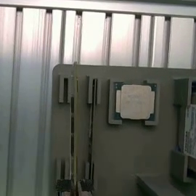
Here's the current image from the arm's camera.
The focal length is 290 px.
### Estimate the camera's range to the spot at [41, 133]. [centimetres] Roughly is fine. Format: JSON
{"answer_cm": 38}

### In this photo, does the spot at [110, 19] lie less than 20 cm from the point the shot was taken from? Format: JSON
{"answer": false}

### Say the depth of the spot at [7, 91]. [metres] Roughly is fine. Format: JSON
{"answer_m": 0.37}

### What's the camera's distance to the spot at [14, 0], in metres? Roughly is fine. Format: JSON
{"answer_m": 0.37}

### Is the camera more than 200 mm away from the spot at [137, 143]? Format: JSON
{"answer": true}

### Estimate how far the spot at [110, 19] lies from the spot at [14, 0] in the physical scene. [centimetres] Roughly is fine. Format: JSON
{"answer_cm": 13}

